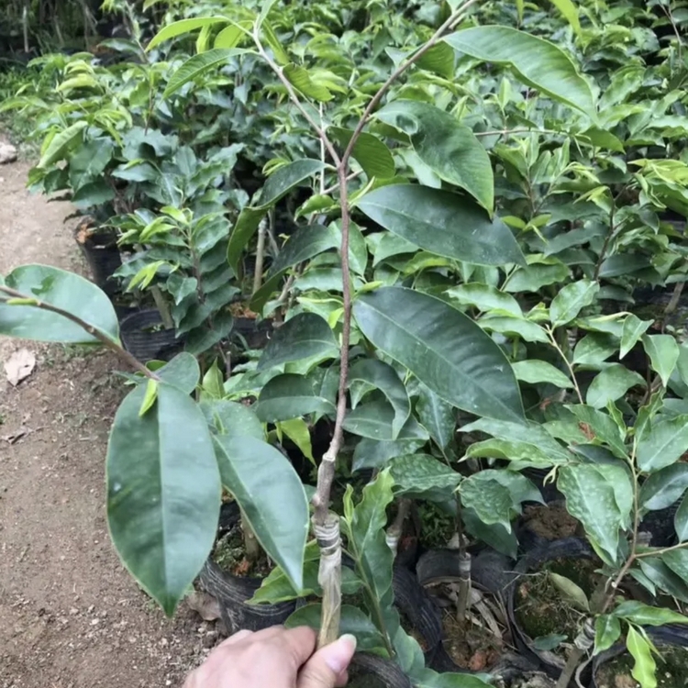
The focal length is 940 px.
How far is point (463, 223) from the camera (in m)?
0.461
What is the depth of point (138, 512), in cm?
36.9
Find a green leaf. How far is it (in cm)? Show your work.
Position in the image: (161, 493)
Edges: (158, 386), (167, 614)
Apparent size = √((167 - 158)² + (614 - 386)²) = 228 px
Real size ≈ 9.1 cm
Distance from the camera = focal length · real size / apparent size = 940 · 9.1 / 228 = 37.5 cm
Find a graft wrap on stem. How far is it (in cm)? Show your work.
Position in the image: (329, 577)
Edges: (329, 512), (329, 643)
Apparent size = 643 - 512 = 131 px
Real size ≈ 6.4 cm
Distance from the camera = focal length · real size / apparent size = 940 · 6.4 / 131 = 45.9 cm
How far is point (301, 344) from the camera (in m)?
0.520
